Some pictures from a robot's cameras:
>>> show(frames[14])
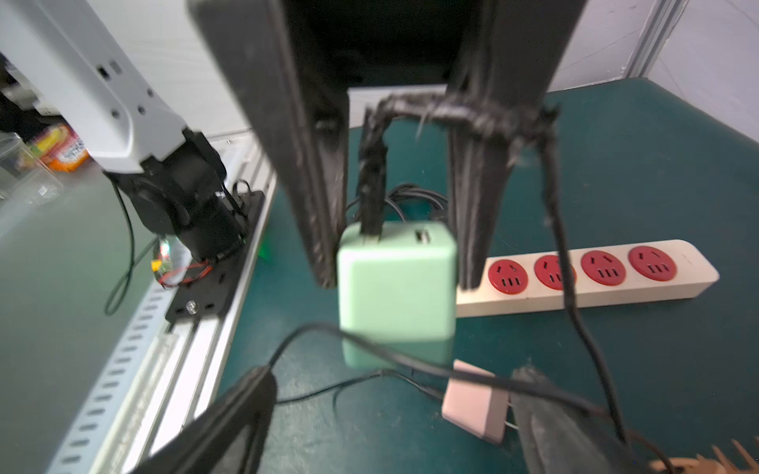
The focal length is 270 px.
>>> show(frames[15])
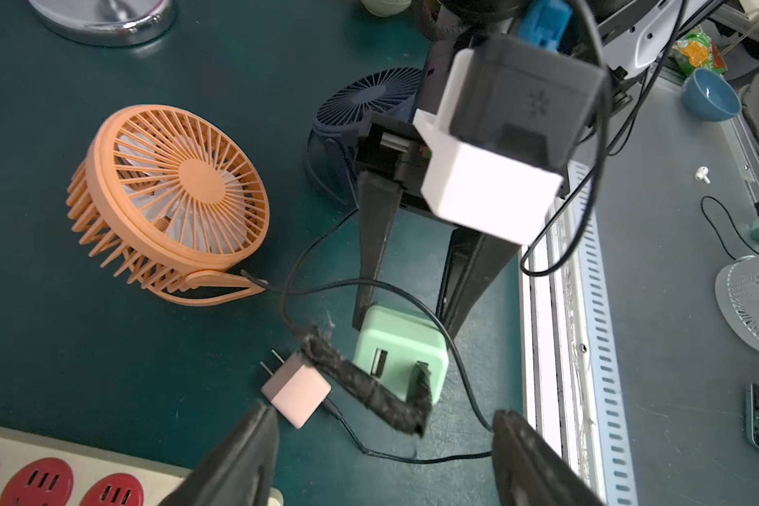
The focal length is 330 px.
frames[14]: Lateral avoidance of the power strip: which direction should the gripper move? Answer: Left
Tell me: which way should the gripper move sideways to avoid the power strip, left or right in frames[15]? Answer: Right
